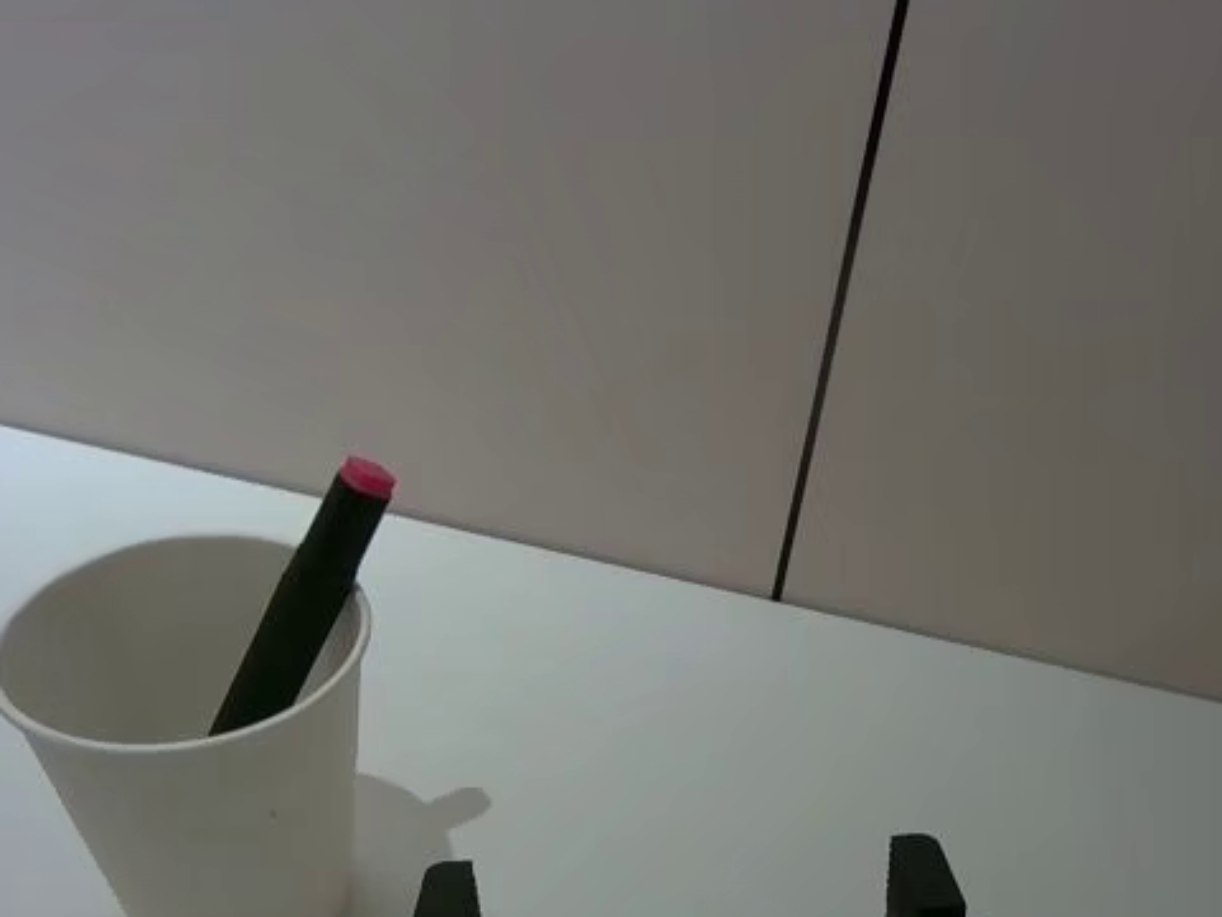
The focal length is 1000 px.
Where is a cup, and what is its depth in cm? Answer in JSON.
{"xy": [217, 836], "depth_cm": 26.6}
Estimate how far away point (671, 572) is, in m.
0.503
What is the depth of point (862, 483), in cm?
44.8
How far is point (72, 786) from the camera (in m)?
0.250
